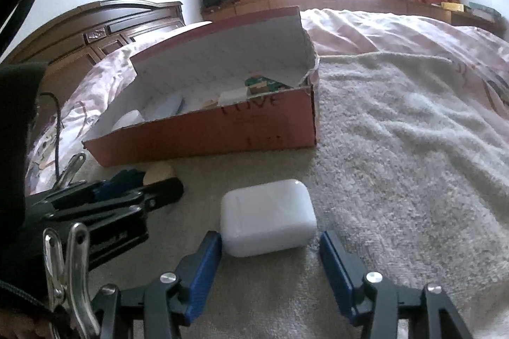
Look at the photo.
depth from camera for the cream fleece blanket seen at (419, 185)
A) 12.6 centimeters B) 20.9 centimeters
A
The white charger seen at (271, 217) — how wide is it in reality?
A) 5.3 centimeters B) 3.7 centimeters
A
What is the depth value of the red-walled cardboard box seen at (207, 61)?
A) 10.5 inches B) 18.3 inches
A
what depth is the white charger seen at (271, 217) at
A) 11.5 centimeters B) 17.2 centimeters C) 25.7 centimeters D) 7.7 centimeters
A
